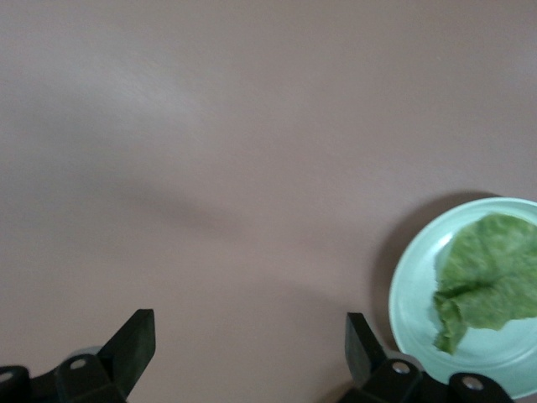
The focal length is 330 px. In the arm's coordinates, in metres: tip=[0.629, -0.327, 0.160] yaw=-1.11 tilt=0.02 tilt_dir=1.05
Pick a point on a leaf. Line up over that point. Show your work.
Leaf: at (487, 276)
Going straight down, the gripper lands at: (262, 254)
Offset right in the picture ≈ 0.215 m
Offset up in the picture ≈ -0.021 m
Picture right, in the arm's axes = (cos(yaw), sin(yaw)) = (cos(-1.11), sin(-1.11)) = (0.445, -0.896)
Picture up, in the arm's axes = (-sin(yaw), cos(yaw)) = (0.896, 0.445)
Move = offset right × picture right + offset up × picture up = 0.215 × (0.445, -0.896) + (-0.021) × (0.896, 0.445) = (0.077, -0.202) m
Target = tip + move = (0.629, -0.327) + (0.077, -0.202) = (0.706, -0.529) m
Length of the move = √(0.077² + (-0.202)²) = 0.216 m
Already lined up (within 0.02 m)? 0.216 ≥ 0.02, so no
